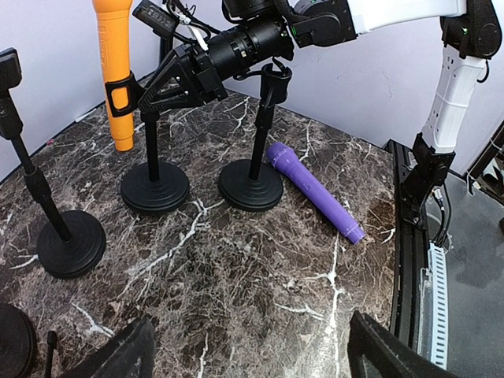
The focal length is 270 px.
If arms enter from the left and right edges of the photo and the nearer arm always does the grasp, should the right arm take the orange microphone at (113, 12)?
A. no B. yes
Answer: A
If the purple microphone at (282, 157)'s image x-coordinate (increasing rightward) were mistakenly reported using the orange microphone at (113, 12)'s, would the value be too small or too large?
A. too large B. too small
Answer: B
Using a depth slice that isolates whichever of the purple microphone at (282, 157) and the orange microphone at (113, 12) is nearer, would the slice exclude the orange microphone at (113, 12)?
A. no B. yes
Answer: A
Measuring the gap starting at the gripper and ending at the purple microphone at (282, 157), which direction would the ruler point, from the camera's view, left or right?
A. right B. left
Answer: A
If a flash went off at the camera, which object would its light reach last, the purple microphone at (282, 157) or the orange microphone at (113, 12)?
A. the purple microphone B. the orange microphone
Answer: A
